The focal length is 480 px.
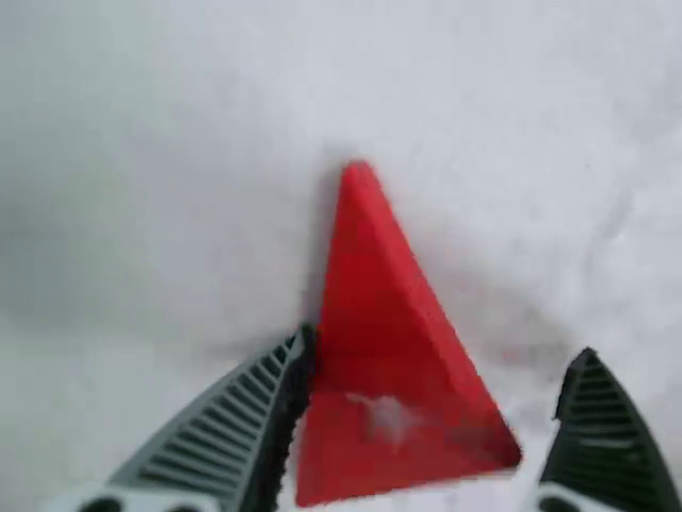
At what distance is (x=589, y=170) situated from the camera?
0.313 ft

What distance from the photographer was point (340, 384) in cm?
11.1

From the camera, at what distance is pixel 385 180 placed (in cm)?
9.5

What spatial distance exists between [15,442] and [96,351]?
0.136ft

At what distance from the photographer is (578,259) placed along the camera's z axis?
0.342 feet

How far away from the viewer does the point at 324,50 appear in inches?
3.35

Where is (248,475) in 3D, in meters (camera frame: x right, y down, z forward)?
(-0.016, 0.037, 0.082)

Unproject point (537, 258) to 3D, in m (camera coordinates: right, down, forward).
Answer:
(0.042, 0.000, 0.104)

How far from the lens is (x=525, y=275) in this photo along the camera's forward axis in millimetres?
106

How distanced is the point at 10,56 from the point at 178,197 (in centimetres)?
3.7

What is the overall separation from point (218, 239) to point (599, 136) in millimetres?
78

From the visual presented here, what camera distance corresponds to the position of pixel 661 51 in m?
0.09

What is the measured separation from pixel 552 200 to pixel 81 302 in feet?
0.34

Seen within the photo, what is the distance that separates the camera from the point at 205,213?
0.10 meters

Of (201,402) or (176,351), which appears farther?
(176,351)

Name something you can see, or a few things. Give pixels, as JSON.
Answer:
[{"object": "red triangle", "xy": [394, 362]}]

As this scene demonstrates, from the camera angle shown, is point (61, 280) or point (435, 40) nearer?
point (435, 40)
